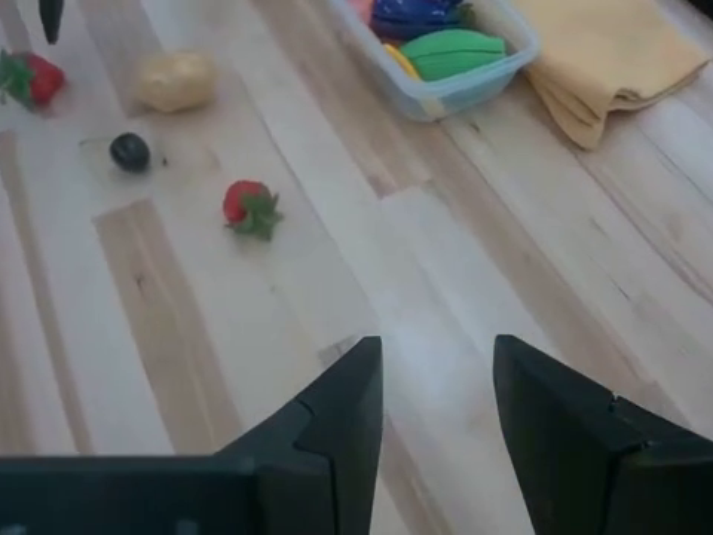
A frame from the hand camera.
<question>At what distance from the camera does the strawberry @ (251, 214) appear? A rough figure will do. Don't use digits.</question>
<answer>Thirty centimetres</answer>
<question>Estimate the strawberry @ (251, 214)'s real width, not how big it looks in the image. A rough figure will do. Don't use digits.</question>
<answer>Four centimetres</answer>
